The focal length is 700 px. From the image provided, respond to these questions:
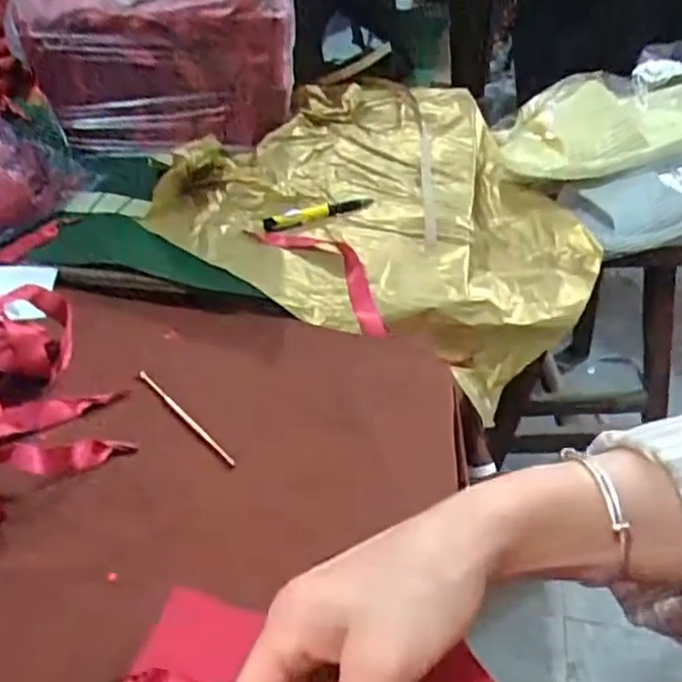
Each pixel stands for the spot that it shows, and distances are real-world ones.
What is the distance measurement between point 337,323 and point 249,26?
0.324m

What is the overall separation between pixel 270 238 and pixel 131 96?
0.236 meters

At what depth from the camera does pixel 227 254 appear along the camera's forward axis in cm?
65.6

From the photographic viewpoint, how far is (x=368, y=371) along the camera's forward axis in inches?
22.10

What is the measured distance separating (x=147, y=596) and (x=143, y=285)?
31.8 cm

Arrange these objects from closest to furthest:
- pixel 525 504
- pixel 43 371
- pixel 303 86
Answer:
pixel 525 504 → pixel 43 371 → pixel 303 86

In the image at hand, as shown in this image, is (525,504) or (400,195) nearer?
(525,504)

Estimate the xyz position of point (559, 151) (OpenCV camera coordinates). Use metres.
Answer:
(0.252, -0.218, 0.805)

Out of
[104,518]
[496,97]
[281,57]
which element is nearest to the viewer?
[104,518]

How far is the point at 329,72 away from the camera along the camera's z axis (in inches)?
37.09

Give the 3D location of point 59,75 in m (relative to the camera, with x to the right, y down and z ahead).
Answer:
(-0.295, -0.278, 0.732)

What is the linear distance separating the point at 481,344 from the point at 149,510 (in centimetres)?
36.3

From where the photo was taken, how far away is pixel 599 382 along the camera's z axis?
1366mm

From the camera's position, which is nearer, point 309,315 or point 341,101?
point 309,315

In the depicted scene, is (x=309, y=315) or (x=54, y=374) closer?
(x=54, y=374)

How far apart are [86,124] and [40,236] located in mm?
178

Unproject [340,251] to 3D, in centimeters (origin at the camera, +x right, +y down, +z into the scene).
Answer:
(0.0, -8.7, 67.4)

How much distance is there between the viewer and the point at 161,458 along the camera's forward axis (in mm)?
475

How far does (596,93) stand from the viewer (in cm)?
82.9

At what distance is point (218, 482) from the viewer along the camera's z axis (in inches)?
18.42

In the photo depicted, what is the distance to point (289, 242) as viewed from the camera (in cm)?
68.1

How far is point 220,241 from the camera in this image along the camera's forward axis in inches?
26.76

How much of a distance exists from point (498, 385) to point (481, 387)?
63 millimetres
